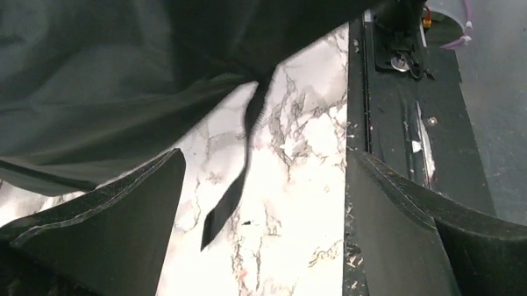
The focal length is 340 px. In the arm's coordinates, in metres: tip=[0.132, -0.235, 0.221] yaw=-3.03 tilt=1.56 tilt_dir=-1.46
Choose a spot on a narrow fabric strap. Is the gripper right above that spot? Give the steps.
Narrow fabric strap: at (231, 205)
Spot straight below the gripper: (283, 284)
Error right in the picture: about -0.055 m
Error up in the picture: about 0.077 m
Picture right, in the arm's axes = (cos(yaw), sin(yaw)) = (cos(-3.03), sin(-3.03)) = (-0.994, -0.111)
Picture up, in the arm's axes = (-sin(yaw), cos(yaw)) = (0.111, -0.994)
Move = error right * picture right + error up * picture up = -0.055 * (-0.994, -0.111) + 0.077 * (0.111, -0.994) = (0.063, -0.070) m
Goal = tip + move = (0.132, -0.235) + (0.063, -0.070) = (0.195, -0.305) m
Length of the move = sqrt(0.063^2 + (-0.070)^2) = 0.094 m
Lined up (within 0.02 m)? 0.094 >= 0.02, so no
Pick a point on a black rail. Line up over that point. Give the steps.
Black rail: at (386, 140)
Spot straight below the gripper: (283, 284)
Error right in the picture: about 0.122 m
Error up in the picture: about 0.156 m
Picture right, in the arm's axes = (cos(yaw), sin(yaw)) = (cos(-3.03), sin(-3.03)) = (-0.994, -0.111)
Picture up, in the arm's axes = (-sin(yaw), cos(yaw)) = (0.111, -0.994)
Move = error right * picture right + error up * picture up = 0.122 * (-0.994, -0.111) + 0.156 * (0.111, -0.994) = (-0.104, -0.169) m
Goal = tip + move = (0.132, -0.235) + (-0.104, -0.169) = (0.028, -0.404) m
Length of the move = sqrt((-0.104)^2 + (-0.169)^2) = 0.198 m
Lined up before the move (within 0.02 m)? 0.198 >= 0.02, so no
